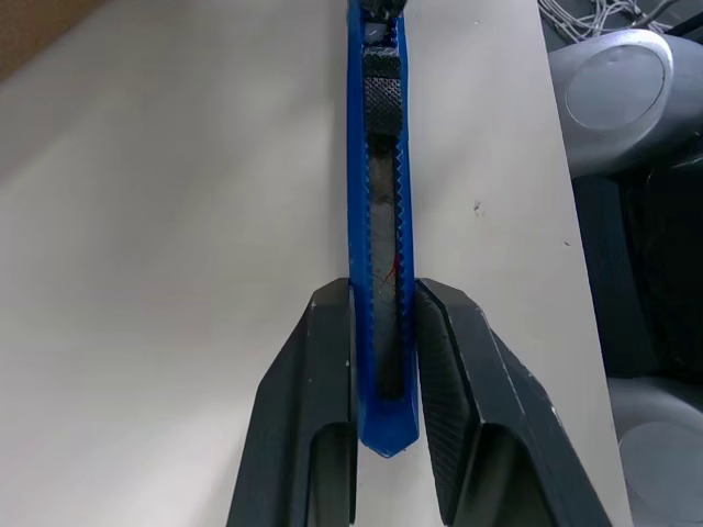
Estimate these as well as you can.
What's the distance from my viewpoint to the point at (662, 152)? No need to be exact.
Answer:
About 268 millimeters
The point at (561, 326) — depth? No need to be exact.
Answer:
About 111 millimeters
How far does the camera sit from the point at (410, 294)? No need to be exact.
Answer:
About 95 millimeters
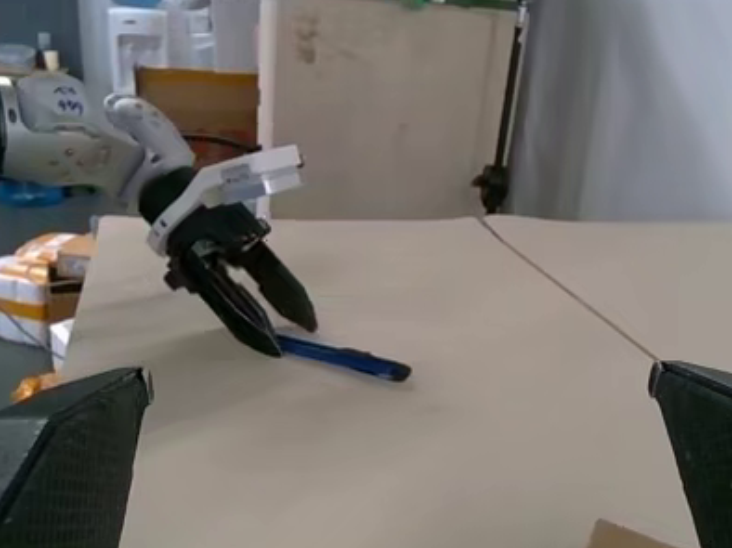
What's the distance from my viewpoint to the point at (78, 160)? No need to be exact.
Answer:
About 451 millimeters
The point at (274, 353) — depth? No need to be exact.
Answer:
About 457 millimeters
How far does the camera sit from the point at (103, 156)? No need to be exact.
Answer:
About 459 millimeters
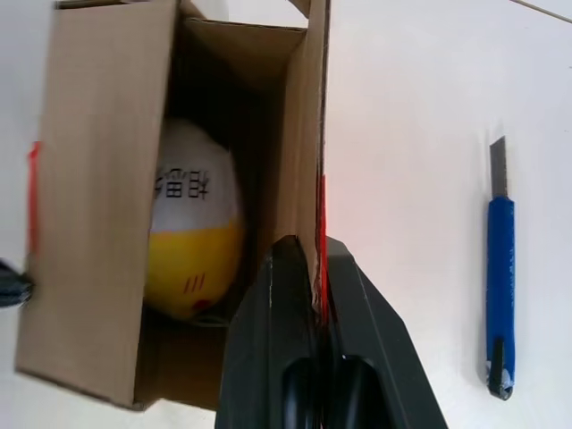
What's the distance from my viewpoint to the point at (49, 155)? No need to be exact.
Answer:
About 111 millimeters
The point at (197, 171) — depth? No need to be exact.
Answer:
About 131 millimeters
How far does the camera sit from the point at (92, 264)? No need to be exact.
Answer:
About 104 millimeters
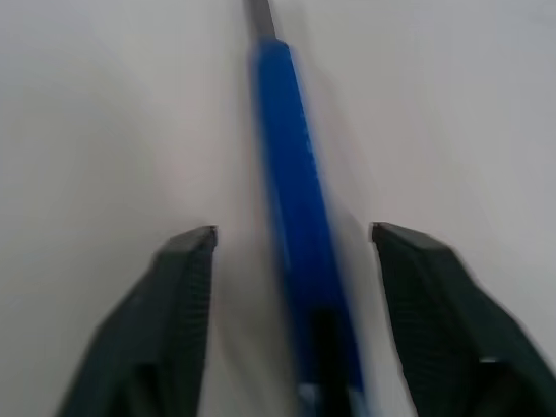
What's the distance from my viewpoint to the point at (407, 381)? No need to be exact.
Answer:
About 79 millimeters
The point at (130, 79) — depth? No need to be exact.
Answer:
About 116 millimeters
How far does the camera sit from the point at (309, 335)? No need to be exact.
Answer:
About 88 millimeters
